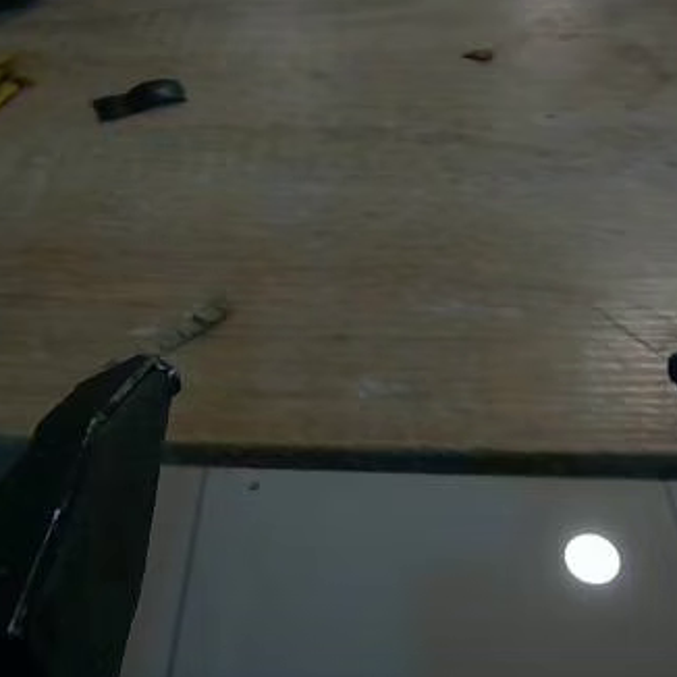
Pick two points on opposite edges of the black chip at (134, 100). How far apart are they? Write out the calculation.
Real span ~ 3.7 cm
Edge pixels: (93, 111), (183, 87)
Span in pixels = sqrt((183 - 93)**2 + (111 - 87)**2) = 93 px
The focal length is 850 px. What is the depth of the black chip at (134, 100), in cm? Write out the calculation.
Distance = focal length * real span / span in pixels = 850 * 3.7 / 93 = 33.8 cm
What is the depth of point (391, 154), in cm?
30.8
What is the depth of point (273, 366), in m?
0.230
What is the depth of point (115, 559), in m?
0.086
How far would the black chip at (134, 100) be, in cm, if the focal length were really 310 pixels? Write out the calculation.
Distance = focal length * real span / span in pixels = 310 * 3.7 / 93 = 12.3 cm
